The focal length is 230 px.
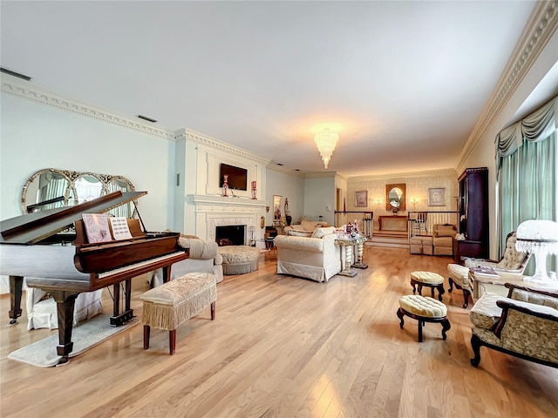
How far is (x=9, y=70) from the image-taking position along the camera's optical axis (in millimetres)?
2896

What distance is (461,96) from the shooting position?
133 inches

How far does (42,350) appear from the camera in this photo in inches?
79.5

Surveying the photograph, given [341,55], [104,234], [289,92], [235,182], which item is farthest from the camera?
[235,182]

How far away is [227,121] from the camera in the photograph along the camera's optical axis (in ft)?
14.6

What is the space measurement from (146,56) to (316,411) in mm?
3652

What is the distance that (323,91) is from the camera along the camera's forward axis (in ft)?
10.7

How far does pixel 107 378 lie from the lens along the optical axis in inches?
67.8

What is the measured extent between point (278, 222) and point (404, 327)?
255 inches

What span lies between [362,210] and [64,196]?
10.3 meters

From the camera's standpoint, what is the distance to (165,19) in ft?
6.84

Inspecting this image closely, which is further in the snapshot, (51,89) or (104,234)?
(51,89)

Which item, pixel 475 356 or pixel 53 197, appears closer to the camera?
pixel 475 356

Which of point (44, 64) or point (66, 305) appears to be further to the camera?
point (44, 64)

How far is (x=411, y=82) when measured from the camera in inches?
119

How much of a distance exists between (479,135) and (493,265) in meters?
2.89

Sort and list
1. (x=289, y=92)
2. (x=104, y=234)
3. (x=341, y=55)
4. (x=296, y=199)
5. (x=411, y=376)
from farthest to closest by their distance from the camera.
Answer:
1. (x=296, y=199)
2. (x=289, y=92)
3. (x=341, y=55)
4. (x=104, y=234)
5. (x=411, y=376)

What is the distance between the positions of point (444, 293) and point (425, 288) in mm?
313

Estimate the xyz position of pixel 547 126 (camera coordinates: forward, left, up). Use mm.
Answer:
(2480, -2891, 886)

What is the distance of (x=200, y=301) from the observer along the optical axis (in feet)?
7.76

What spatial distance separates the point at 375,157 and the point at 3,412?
7.87 metres

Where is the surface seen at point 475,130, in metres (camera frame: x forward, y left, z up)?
(4.68, -3.99, 1.60)

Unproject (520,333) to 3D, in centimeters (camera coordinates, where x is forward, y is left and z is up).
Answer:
(168, -176, -91)
